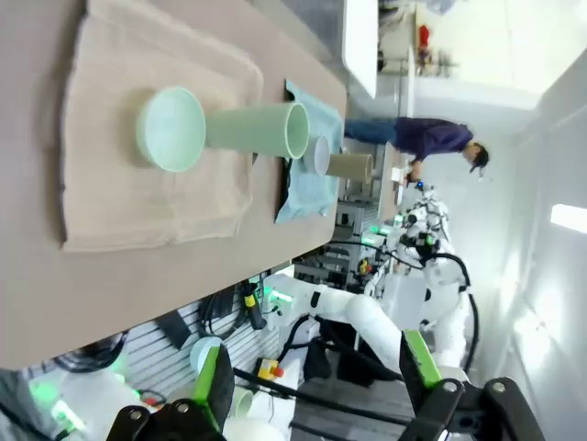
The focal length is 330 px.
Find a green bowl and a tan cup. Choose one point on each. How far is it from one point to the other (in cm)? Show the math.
Green bowl: pixel (171, 119), depth ≈ 47.7 cm
Tan cup: pixel (355, 167), depth ≈ 97.3 cm
Difference in the image plane ≈ 38.1 cm
Depth difference = 97.3 − 47.7 = 49.6 cm
Straight-line distance = √(difference in the image plane² + depth difference²) = √(38.1² + 49.6²) = 62.5 cm
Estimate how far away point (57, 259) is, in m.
0.359
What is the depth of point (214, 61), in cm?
58.6
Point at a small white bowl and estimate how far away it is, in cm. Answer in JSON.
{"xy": [316, 156], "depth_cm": 94.6}
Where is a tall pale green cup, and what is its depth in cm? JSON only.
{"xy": [270, 129], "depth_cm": 51.4}
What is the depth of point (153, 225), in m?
0.529
